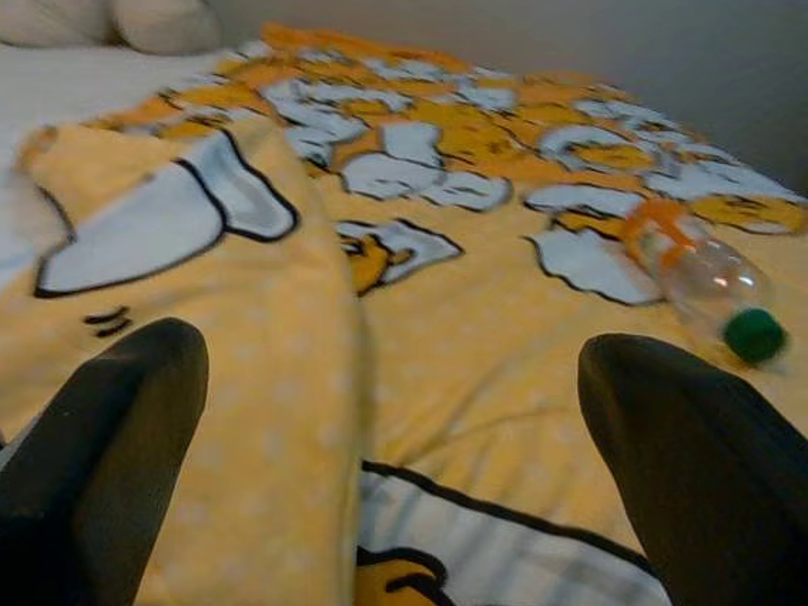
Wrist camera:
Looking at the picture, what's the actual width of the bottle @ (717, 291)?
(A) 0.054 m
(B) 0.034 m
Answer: (A)
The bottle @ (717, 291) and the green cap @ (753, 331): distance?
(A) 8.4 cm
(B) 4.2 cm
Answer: (B)
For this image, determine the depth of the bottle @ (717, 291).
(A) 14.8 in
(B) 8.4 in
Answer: (A)
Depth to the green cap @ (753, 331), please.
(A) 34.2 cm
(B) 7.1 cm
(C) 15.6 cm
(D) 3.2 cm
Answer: (A)
